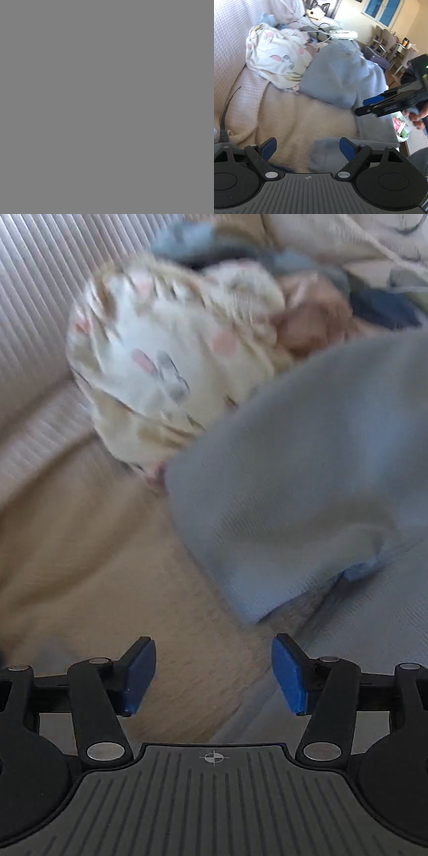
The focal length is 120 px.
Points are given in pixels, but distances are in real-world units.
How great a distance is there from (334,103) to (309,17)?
152.6 centimetres

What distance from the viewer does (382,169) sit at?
0.201 ft

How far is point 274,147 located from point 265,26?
35.0cm

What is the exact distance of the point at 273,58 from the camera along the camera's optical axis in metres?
0.311

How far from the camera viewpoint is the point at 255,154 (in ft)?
0.246

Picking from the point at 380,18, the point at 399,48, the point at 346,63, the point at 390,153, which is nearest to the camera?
the point at 390,153

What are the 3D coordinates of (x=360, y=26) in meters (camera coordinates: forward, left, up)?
(2.792, -1.161, 2.256)

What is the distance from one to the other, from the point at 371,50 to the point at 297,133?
3.450ft

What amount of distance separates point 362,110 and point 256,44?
0.321m

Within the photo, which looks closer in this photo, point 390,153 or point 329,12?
point 390,153

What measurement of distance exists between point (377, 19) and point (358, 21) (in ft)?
1.965

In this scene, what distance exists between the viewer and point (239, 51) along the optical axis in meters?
0.230

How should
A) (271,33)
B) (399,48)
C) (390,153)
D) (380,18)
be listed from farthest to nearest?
1. (380,18)
2. (399,48)
3. (271,33)
4. (390,153)

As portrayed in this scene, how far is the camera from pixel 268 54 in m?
0.303

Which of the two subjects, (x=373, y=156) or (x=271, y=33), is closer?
(x=373, y=156)

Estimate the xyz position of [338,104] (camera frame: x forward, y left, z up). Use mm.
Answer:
(338, -47, 7)

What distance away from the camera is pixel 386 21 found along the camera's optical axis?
2584mm

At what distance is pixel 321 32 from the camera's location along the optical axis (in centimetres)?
60.4

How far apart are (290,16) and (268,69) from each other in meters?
0.662

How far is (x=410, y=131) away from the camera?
619mm

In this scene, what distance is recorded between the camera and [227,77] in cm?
19.9

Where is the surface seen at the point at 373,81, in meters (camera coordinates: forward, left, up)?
(0.434, -0.201, 0.095)

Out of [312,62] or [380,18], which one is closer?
[312,62]
